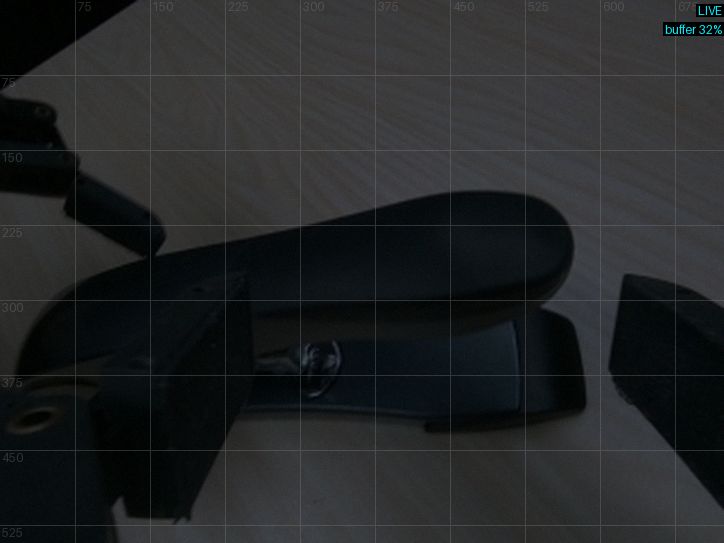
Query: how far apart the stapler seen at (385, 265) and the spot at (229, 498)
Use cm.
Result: 14.1 centimetres.
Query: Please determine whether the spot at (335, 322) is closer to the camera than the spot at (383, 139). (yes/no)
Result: Yes.
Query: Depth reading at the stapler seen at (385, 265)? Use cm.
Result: 12.5 centimetres.
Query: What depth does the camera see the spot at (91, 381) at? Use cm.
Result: 17.8 centimetres.
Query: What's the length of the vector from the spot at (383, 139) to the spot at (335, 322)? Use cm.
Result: 18.2 centimetres.
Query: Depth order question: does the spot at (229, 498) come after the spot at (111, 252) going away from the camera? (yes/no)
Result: No.
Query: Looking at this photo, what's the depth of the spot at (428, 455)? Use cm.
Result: 19.4 centimetres.
